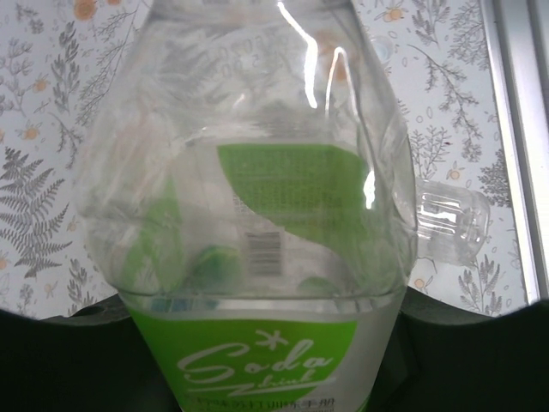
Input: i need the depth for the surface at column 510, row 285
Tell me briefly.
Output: It's roughly 300 millimeters from the lens.
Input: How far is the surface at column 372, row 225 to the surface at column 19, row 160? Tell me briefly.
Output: Looks like 407 millimeters.
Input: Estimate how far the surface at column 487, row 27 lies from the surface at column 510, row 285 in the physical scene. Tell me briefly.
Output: I'd say 244 millimeters.
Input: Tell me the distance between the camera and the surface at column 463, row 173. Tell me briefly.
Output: Roughly 313 millimeters from the viewpoint.
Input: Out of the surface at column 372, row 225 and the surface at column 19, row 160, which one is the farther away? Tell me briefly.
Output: The surface at column 19, row 160 lies farther out.
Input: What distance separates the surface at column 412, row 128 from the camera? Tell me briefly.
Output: About 323 millimeters.
